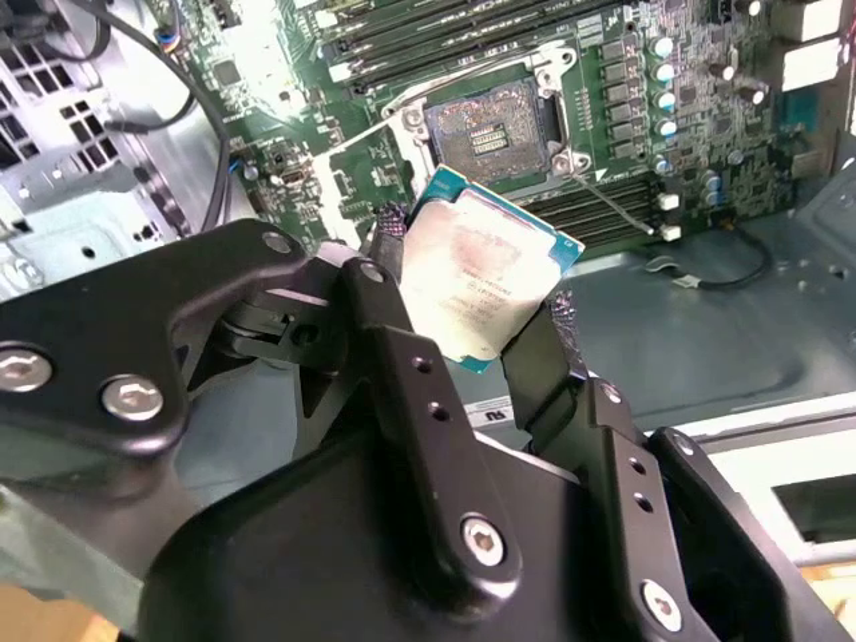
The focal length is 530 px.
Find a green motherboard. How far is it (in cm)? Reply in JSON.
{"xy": [646, 100], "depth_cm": 27.3}
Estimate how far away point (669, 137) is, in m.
0.284
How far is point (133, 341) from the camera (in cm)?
6.8
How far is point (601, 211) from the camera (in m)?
0.309
